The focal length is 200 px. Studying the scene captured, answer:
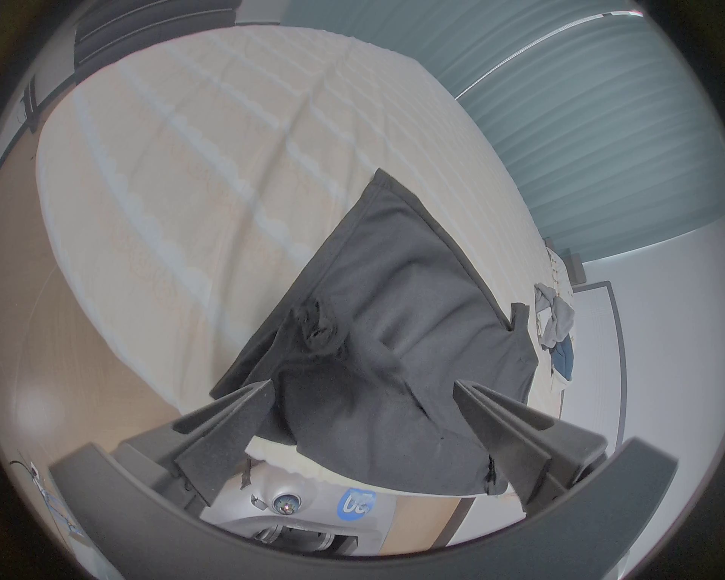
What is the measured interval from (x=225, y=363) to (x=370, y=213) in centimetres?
18.5

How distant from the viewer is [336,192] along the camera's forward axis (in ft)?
0.593

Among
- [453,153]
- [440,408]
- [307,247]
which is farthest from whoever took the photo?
[453,153]

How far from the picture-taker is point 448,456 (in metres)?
0.194

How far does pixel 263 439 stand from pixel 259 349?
7.3 centimetres

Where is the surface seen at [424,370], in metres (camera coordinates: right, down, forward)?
(0.066, 0.084, 0.190)

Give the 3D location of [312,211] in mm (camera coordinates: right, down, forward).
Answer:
(-44, -70, 164)

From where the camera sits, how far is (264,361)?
0.119 metres

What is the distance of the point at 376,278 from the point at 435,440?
0.663 feet

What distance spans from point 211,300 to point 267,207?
3.29 inches

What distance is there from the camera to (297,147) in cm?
16.5

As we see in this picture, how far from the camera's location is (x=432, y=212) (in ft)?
0.859

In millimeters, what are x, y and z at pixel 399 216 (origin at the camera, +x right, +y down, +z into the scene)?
(43, -83, 211)

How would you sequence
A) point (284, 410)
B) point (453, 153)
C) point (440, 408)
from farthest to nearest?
1. point (453, 153)
2. point (440, 408)
3. point (284, 410)

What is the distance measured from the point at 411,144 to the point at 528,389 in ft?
1.983

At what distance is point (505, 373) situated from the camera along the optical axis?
304 mm

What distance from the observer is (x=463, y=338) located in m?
0.237

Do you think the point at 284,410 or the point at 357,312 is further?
the point at 357,312

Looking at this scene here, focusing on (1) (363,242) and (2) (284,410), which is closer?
(2) (284,410)

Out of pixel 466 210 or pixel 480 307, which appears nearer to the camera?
pixel 480 307

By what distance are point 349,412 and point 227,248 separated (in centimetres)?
15.6

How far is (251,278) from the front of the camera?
5.08 inches

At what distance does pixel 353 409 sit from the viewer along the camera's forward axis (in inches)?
5.72
